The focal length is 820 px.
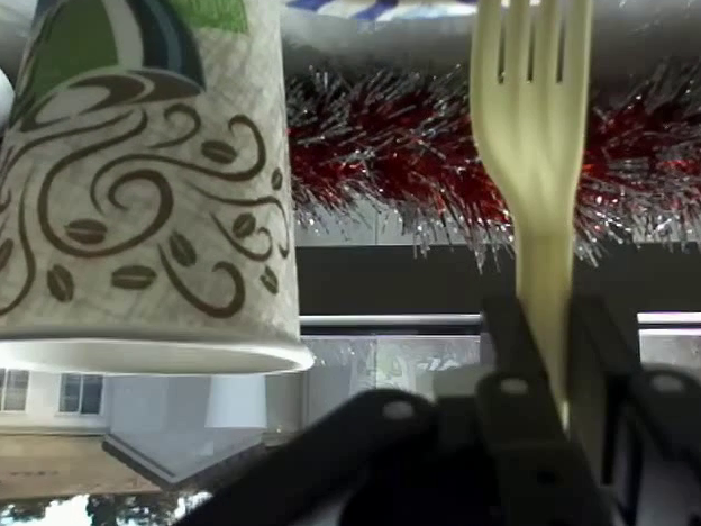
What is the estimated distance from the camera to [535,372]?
0.130 meters

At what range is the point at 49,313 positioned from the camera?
0.566 ft

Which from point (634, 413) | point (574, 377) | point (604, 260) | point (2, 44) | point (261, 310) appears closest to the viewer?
point (634, 413)

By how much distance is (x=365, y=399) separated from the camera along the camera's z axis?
4.80 inches

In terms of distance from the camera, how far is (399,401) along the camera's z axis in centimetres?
12.0

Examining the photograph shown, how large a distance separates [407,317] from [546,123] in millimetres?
361

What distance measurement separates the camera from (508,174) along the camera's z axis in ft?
0.525

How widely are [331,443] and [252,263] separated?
0.084m

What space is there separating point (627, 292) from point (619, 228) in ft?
0.629

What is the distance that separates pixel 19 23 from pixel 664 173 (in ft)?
0.749

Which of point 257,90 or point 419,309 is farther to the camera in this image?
point 419,309

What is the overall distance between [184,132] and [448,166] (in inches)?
5.54

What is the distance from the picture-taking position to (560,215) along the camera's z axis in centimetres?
16.0

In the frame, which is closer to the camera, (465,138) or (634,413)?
(634,413)

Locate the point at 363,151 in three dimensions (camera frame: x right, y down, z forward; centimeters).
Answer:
(0.5, -4.2, 30.6)

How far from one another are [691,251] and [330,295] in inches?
8.71

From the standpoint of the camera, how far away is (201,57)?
19.6cm

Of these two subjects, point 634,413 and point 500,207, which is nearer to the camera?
point 634,413

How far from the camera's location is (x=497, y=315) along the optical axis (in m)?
0.156

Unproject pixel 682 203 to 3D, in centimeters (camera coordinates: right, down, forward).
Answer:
(12.5, -2.2, 30.3)

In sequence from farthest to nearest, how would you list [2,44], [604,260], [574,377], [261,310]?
[604,260]
[2,44]
[261,310]
[574,377]

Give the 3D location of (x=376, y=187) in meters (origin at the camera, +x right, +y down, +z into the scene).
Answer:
(0.011, -0.030, 0.319)

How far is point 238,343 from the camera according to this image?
0.180m
